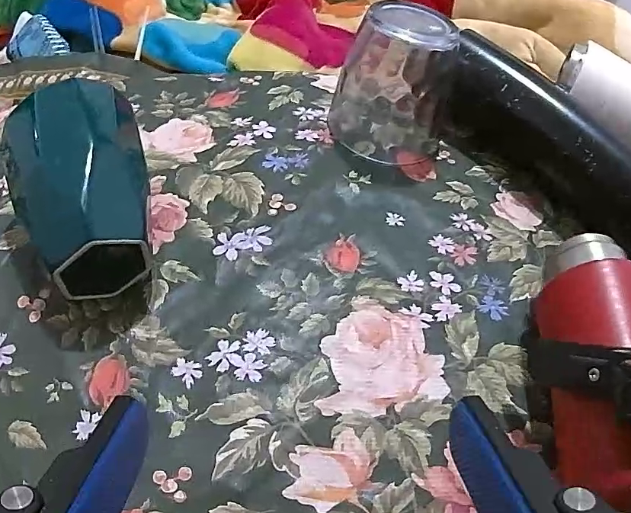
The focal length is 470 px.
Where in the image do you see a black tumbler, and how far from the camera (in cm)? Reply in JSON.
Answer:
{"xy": [549, 147], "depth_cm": 25.3}

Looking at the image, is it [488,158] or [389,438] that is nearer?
[389,438]

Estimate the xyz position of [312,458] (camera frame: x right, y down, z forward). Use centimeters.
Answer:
(-0.1, 7.8, 17.0)

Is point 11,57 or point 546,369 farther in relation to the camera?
point 11,57

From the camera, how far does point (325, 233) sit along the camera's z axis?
9.37 inches

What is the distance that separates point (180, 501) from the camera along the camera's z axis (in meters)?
0.153

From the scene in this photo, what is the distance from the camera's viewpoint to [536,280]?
9.41 inches

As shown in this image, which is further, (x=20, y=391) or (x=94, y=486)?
(x=20, y=391)

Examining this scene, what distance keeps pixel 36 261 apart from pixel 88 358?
0.066 m

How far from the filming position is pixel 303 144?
0.913 feet

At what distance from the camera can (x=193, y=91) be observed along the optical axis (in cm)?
30.8

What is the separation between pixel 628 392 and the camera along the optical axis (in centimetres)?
12.7

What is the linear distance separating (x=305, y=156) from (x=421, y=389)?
0.149 m

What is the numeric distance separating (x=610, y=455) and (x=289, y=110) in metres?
0.264

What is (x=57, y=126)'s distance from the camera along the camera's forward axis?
176 millimetres

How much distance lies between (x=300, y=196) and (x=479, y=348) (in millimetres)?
122

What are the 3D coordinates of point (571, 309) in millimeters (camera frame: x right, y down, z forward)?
(110, 22, 179)

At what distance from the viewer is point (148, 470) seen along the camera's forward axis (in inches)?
6.23
